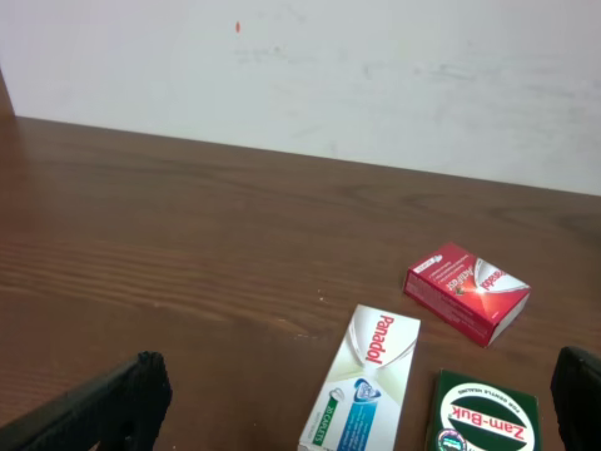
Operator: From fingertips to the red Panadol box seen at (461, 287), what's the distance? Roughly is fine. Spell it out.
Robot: two hundred sixty-five millimetres
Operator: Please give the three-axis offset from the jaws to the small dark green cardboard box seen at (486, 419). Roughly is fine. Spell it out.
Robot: right: eighty-three millimetres, down: one hundred forty-one millimetres and forward: ninety-nine millimetres
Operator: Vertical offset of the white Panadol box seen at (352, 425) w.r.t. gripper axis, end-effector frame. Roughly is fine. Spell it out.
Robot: down: one hundred thirty-one millimetres
